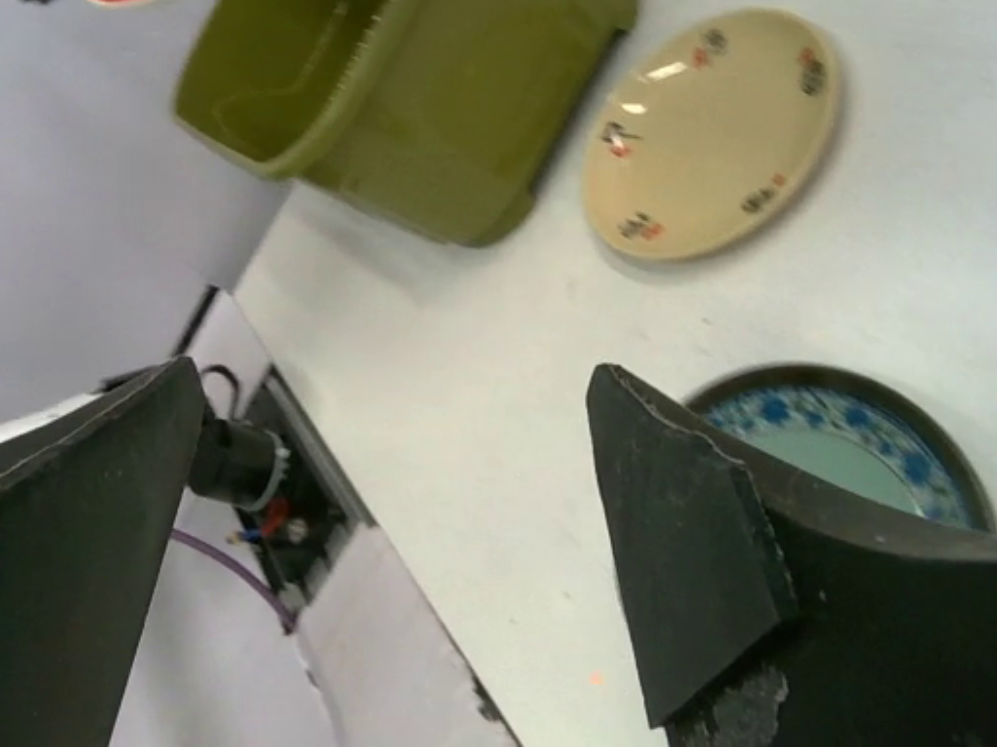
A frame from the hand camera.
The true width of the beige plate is 148 mm.
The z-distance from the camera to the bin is 410 mm.
